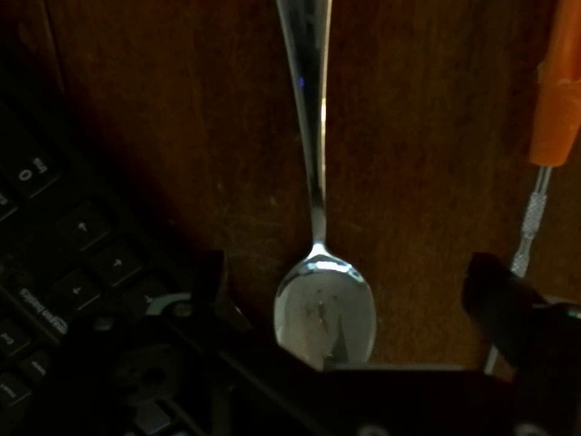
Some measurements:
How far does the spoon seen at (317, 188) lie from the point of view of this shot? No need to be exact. 18 centimeters
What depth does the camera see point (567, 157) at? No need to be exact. 18 centimeters
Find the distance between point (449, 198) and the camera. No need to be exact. 19 centimeters
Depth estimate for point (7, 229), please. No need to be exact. 16 centimeters
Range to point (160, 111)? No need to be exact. 17 centimeters
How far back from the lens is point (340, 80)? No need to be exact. 17 centimeters
